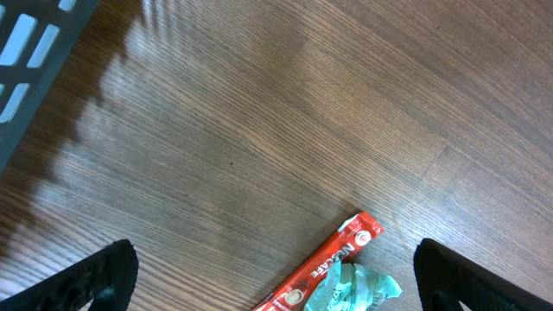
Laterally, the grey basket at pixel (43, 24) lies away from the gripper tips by 4.7 in to the left.
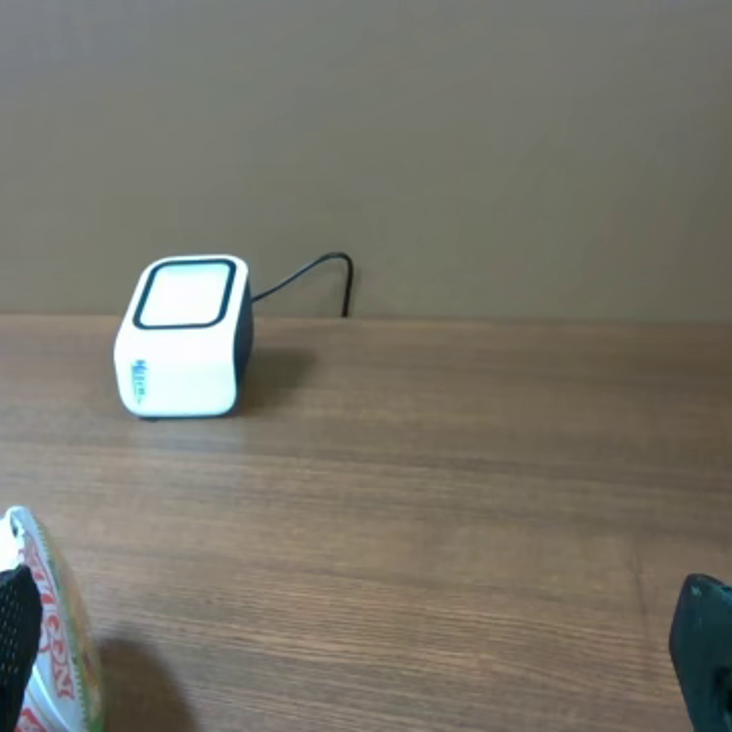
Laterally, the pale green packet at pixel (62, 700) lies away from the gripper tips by 4.0 in to the left.
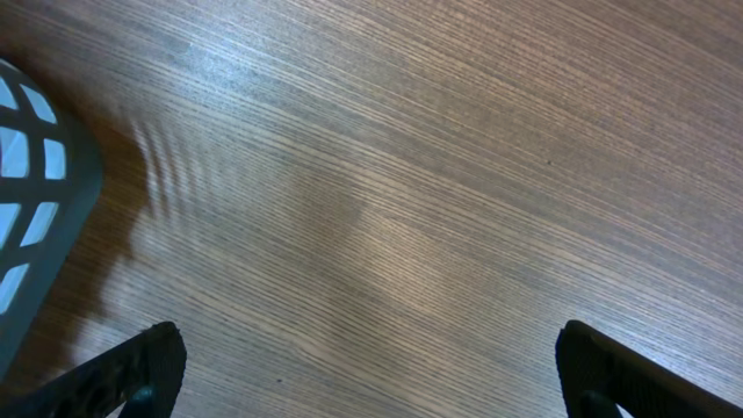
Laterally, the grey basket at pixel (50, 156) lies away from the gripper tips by 5.5 in to the left.
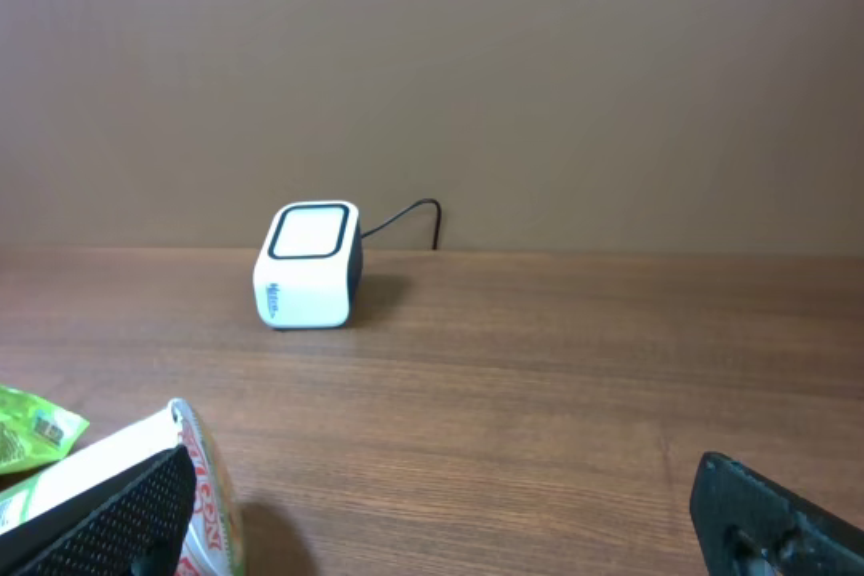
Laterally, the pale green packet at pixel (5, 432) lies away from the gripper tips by 11.2 in to the left.
